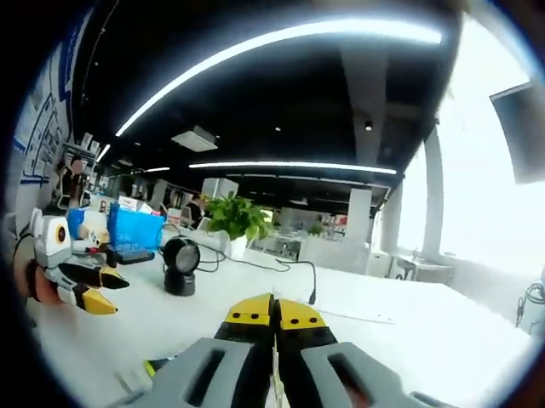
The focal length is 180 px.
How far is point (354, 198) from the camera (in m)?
5.30
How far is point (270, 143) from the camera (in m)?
3.68
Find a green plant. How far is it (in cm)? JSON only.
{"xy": [235, 216], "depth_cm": 83.5}
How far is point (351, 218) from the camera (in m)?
5.22
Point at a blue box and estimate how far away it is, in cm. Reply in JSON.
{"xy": [134, 231], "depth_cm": 48.6}
